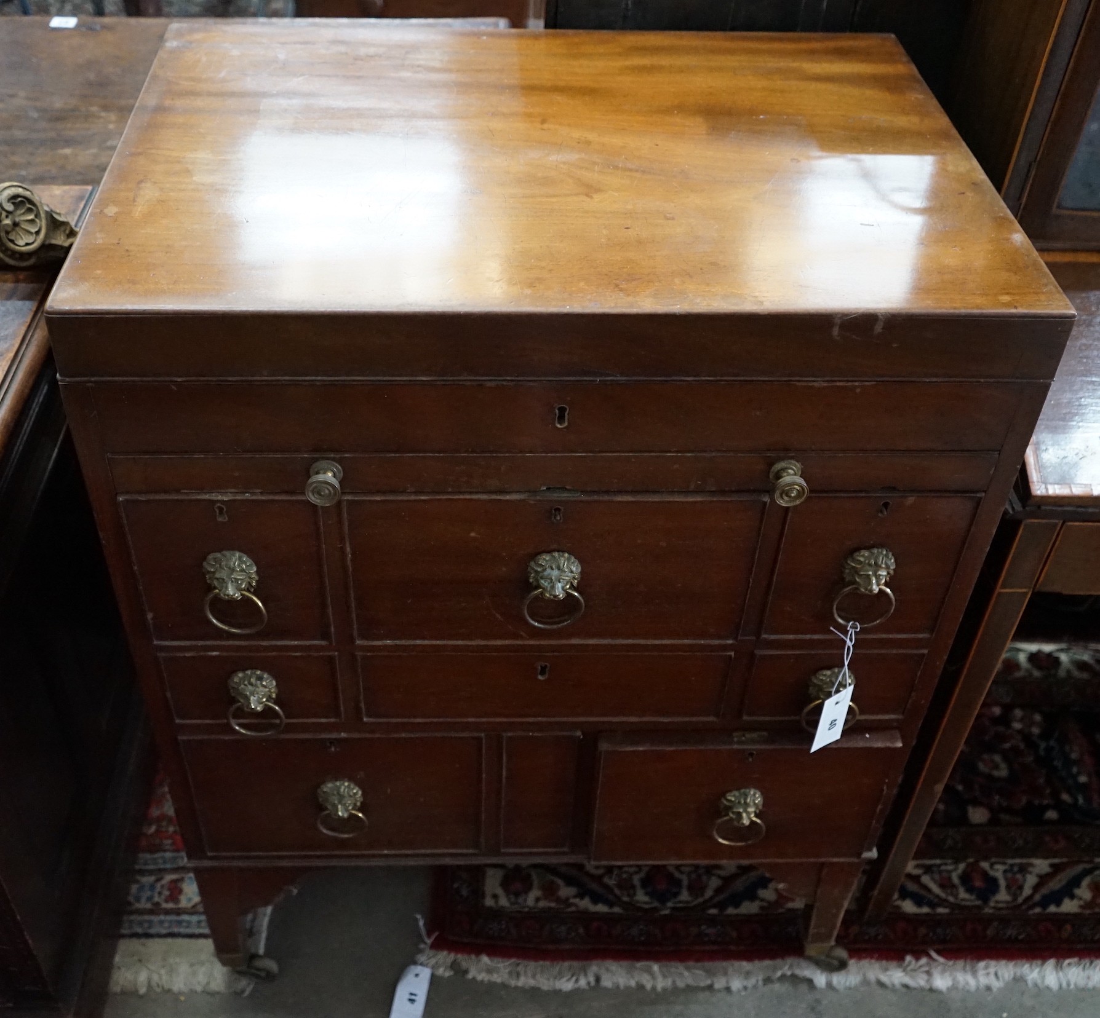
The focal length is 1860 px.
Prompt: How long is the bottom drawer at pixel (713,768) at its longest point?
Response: 0.8 ft

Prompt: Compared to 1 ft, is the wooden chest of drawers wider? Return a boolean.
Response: True

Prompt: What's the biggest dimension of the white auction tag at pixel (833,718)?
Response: 0.2 ft

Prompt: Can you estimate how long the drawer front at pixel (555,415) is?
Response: 2.0 ft

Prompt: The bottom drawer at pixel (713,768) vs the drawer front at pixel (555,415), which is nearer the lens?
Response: The drawer front

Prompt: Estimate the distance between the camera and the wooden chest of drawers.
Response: 4.1 ft

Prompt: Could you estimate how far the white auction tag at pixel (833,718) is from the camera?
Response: 4.7 ft

